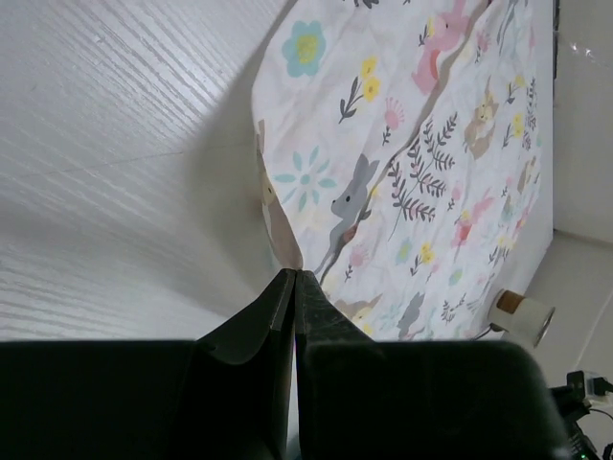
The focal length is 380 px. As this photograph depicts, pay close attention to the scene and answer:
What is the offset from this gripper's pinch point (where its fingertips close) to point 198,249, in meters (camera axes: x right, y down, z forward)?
(-0.046, -0.009, 0.027)

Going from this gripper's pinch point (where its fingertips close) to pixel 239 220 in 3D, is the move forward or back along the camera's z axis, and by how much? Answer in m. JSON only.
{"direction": "forward", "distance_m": 0.038}

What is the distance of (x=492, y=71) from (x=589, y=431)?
79.1cm

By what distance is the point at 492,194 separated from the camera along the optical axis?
17.52 inches

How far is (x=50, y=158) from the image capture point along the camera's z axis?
0.122 metres

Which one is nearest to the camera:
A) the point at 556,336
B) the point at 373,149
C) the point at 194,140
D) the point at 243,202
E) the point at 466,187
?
the point at 194,140

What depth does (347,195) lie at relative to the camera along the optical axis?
0.242 m

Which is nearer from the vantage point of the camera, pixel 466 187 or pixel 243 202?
pixel 243 202

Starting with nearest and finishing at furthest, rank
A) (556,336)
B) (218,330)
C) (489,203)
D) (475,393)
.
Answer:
(475,393), (218,330), (489,203), (556,336)

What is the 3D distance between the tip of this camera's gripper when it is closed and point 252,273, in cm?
6.4

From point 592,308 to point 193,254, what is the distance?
3.136 ft

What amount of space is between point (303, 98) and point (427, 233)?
211mm

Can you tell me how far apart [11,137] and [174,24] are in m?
0.066

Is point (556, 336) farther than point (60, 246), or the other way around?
point (556, 336)

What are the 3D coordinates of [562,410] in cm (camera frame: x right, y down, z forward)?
(34.0, 23.5, 49.8)

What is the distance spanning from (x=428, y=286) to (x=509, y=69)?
22.7 cm

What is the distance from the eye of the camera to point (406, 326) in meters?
0.395

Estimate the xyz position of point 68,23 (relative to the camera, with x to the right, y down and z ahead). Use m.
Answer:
(-0.073, -0.065, 0.113)

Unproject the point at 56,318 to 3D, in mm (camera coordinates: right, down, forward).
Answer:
(-96, 32, 142)

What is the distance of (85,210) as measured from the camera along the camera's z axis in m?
0.135

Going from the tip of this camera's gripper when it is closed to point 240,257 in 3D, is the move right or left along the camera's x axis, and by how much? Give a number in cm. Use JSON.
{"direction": "left", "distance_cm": 3.0}

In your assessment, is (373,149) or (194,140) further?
(373,149)

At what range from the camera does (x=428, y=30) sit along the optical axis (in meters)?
0.242

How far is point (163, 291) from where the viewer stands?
0.171 meters

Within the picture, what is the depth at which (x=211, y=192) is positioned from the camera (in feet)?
0.559

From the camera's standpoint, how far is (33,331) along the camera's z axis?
0.137 meters

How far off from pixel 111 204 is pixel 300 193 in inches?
3.94
